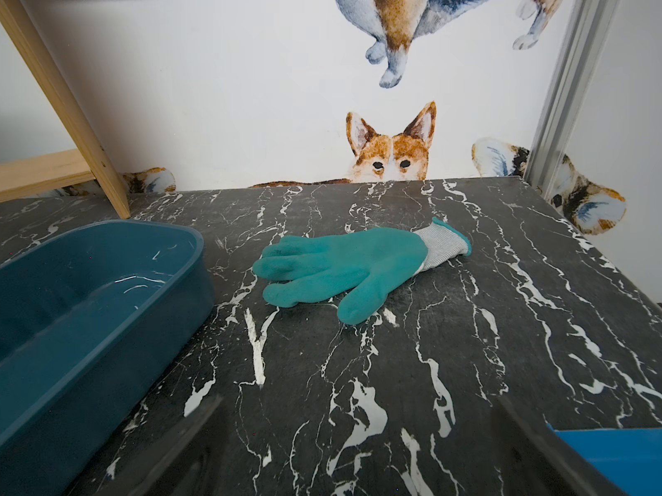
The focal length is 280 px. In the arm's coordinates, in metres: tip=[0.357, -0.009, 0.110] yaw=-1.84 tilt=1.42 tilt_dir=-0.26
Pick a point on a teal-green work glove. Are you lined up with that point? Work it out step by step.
Teal-green work glove: at (352, 265)
Where the gripper would land if lowered vertically: below the image
Offset right in the image: about -0.014 m
Offset up in the image: about 0.175 m
Image right, in the arm's axes = (cos(yaw), sin(yaw)) = (cos(-1.84), sin(-1.84)) = (-0.266, -0.964)
Image up, in the arm's axes = (-sin(yaw), cos(yaw)) = (0.964, -0.266)
Move = offset right * image right + offset up * image up = -0.014 * (-0.266, -0.964) + 0.175 * (0.964, -0.266) = (0.172, -0.033) m
Goal = tip + move = (0.357, -0.009) + (0.172, -0.033) = (0.529, -0.042) m
Distance to move = sqrt(0.172^2 + (-0.033)^2) = 0.175 m
Lined up (within 0.02 m)? 0.175 >= 0.02, so no
